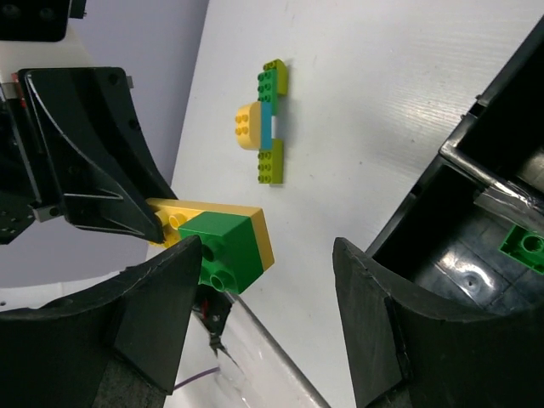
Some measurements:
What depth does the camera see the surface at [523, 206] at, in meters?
The range from the camera to the surface at [523, 206] is 0.185 meters.
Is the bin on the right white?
No, it's black.
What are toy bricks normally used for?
They are snapped together to build models and structures.
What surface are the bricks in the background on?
They are on a plain, pale grey or white tabletop.
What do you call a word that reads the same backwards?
A palindrome.
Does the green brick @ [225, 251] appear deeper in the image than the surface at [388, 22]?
no
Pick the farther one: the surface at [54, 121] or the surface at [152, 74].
Of the surface at [54, 121] and the surface at [152, 74], the one with the larger depth is the surface at [152, 74].
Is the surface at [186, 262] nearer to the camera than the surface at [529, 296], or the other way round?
Checking the surface at [529, 296] against the surface at [186, 262], the one with less depth is the surface at [186, 262].
